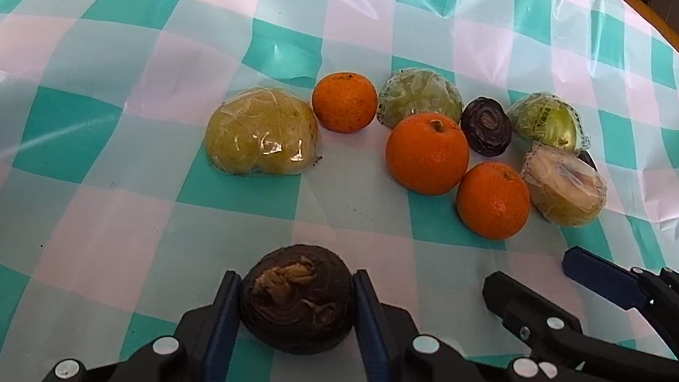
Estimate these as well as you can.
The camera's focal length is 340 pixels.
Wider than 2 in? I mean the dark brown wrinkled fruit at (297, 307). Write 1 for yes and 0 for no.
0

